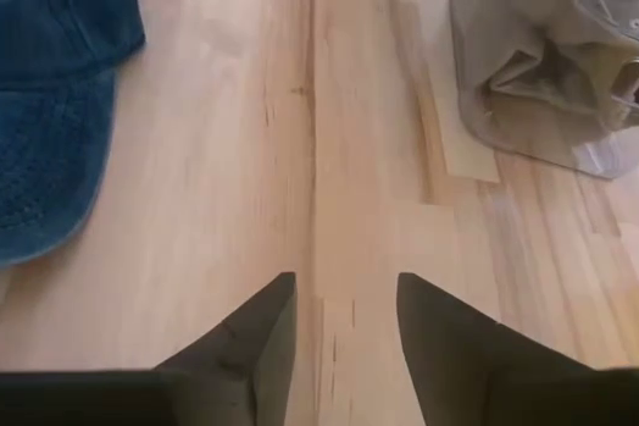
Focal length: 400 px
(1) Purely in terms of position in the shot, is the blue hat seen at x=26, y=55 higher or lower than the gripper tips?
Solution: The blue hat seen at x=26, y=55 is higher in the shot.
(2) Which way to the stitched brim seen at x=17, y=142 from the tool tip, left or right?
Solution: Left.
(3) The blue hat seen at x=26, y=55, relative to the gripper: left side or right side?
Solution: Left for the blue hat seen at x=26, y=55.
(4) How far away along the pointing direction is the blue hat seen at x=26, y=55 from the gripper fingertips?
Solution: 10.9 cm from the fingertips.
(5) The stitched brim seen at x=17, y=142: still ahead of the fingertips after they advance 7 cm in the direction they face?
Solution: yes
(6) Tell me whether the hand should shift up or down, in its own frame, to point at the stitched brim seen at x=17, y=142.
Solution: You'd move up.
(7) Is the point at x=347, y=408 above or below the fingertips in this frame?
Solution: In the frame, the point at x=347, y=408 is below the fingertips.
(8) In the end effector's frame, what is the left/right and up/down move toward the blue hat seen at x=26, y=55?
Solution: Shift 15.0 cm to the left and 6.4 cm up.
